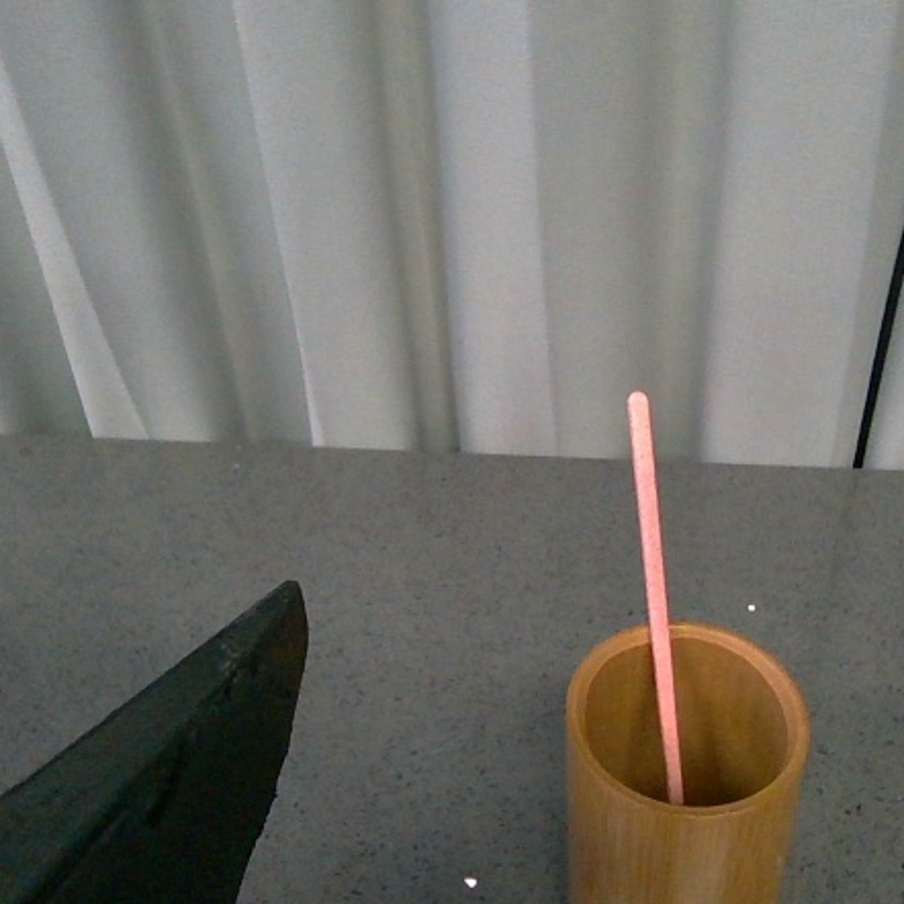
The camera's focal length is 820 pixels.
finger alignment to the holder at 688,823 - Right by 3 centimeters, down by 16 centimeters.
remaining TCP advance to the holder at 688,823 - 8 centimeters.
